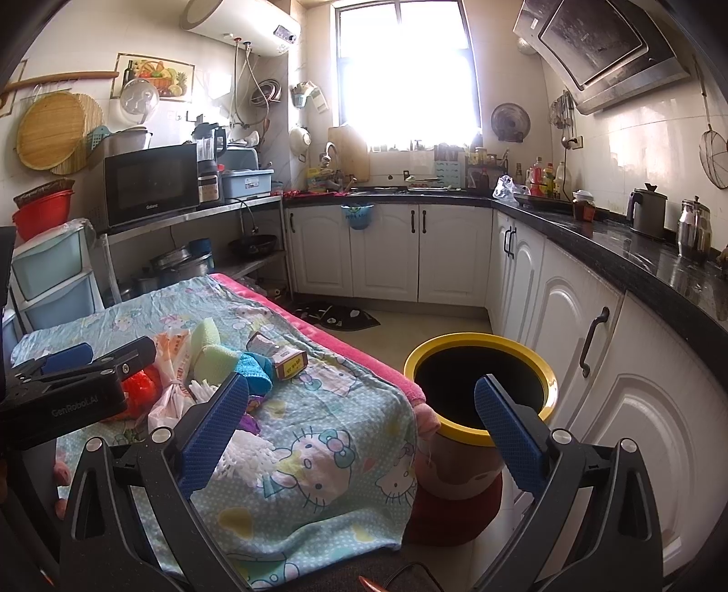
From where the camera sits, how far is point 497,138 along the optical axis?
5.178ft

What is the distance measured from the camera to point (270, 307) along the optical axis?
0.582 m

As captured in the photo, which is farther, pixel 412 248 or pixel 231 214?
pixel 231 214

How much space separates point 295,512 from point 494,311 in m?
1.319

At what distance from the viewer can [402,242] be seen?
1553mm

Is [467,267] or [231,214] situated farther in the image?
[231,214]

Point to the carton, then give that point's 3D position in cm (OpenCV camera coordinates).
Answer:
[281,355], at (-10.7, 7.6, 36.2)

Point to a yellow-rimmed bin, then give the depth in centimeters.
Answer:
[447, 383], 54.0 centimeters

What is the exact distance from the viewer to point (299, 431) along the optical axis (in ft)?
0.916

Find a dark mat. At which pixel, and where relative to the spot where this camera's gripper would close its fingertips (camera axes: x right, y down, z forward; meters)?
[336, 316], offset (-0.151, 0.070, 1.598)

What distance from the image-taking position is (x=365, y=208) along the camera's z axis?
56.58 inches

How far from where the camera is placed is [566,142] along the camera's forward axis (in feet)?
3.871

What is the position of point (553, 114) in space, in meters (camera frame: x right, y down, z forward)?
(1.328, -1.270, 1.254)

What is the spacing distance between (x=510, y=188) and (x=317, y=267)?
126.8 cm

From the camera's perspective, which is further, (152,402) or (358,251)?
(358,251)

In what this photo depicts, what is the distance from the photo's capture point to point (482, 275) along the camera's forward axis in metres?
1.487

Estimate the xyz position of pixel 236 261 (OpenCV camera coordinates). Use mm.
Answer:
(-741, -227, 1534)

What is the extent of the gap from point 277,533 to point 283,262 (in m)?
1.737

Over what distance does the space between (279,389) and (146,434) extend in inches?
7.46

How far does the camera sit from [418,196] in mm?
1427

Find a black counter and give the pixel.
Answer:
[636,255]
